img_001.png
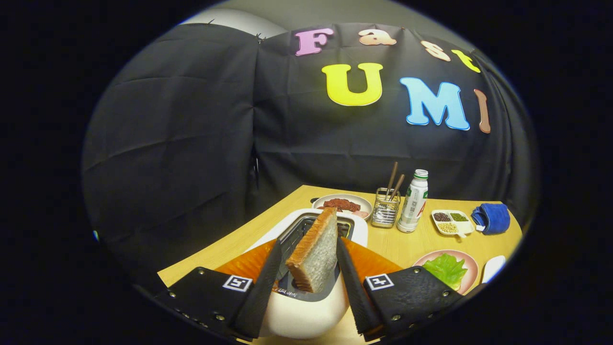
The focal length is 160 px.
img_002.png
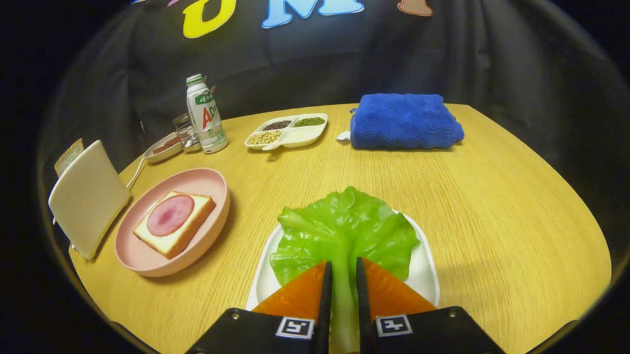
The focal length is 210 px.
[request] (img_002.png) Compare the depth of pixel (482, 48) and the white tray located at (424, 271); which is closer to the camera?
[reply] the white tray located at (424, 271)
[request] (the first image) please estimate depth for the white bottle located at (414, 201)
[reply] 346 millimetres
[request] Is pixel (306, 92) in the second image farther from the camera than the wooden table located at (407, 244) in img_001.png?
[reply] yes
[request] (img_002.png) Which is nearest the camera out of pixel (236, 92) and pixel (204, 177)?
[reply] pixel (204, 177)
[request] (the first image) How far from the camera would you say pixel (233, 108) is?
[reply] 743 millimetres
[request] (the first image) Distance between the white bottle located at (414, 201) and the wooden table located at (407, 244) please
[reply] 135 millimetres
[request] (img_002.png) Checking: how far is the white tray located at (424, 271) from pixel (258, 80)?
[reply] 802 millimetres
